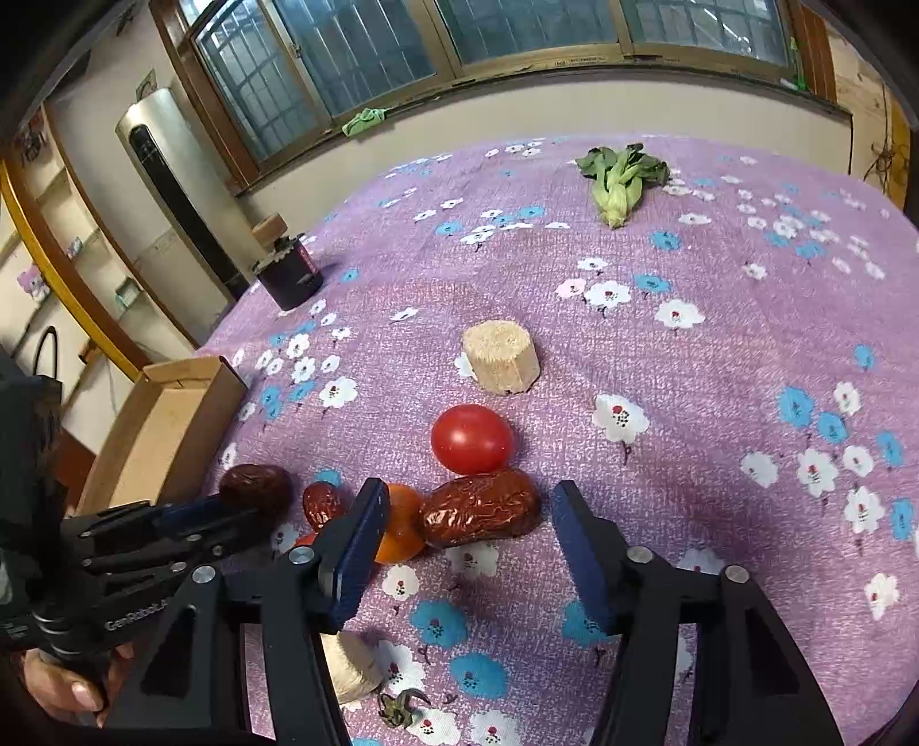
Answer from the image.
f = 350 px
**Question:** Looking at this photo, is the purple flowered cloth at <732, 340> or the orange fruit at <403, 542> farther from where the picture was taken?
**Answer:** the purple flowered cloth

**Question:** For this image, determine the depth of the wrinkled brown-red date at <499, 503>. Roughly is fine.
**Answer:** 12 cm

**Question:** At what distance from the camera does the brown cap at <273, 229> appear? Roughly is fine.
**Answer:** 27 cm

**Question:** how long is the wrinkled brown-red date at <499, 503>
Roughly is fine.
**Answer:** 4 cm

